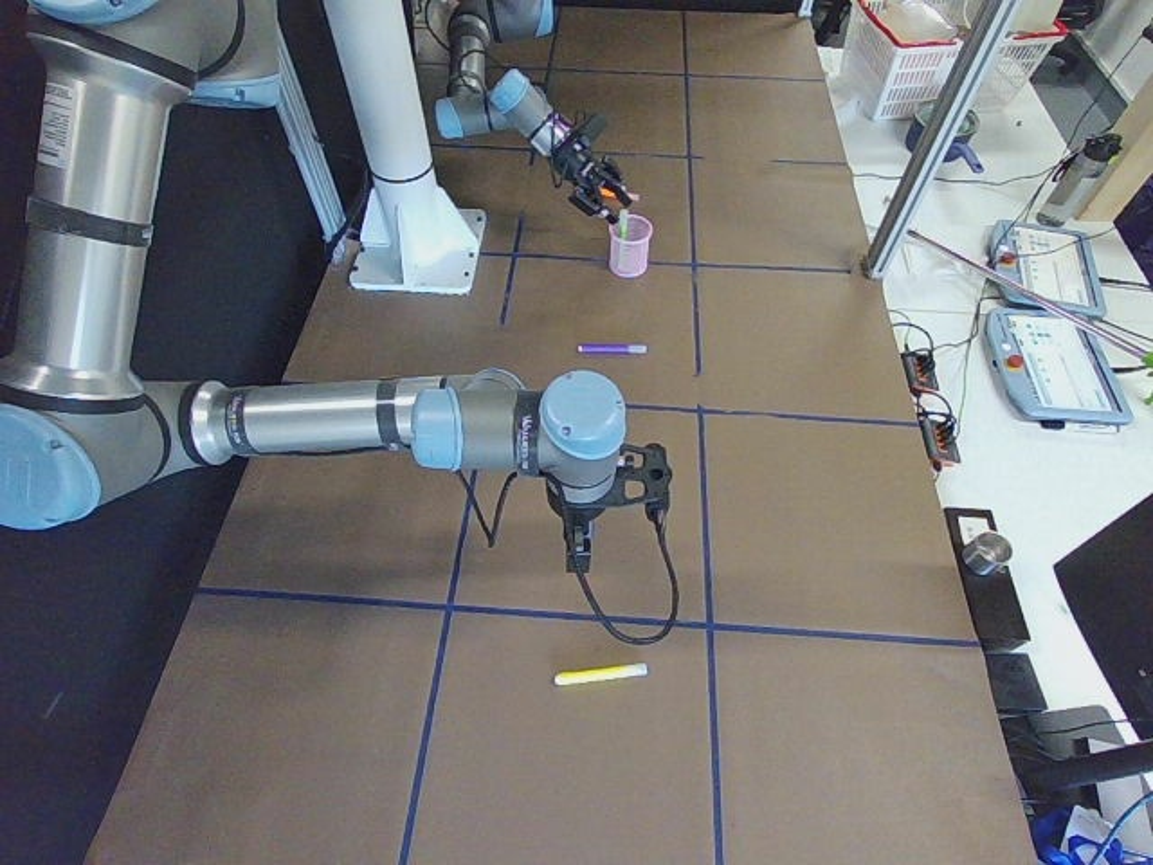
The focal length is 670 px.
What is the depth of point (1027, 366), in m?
1.396
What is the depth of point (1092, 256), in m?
1.615
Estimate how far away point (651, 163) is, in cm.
168.7
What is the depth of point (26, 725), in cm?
83.7
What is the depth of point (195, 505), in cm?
119.3
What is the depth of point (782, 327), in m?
1.358
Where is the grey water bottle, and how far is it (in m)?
(1076, 177), 1.583 m
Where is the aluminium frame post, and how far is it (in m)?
(957, 92), 1.100 m
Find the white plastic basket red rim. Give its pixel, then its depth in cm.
(899, 56), 180.4 cm
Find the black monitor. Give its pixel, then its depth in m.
(1108, 579), 0.905 m
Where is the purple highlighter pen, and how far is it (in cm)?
(582, 348), 132.1 cm
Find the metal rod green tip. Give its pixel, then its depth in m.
(1065, 312), 1.466 m
